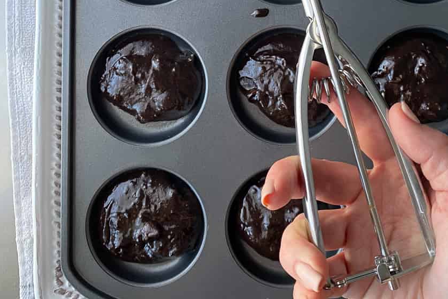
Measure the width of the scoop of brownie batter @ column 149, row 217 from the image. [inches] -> 2.6
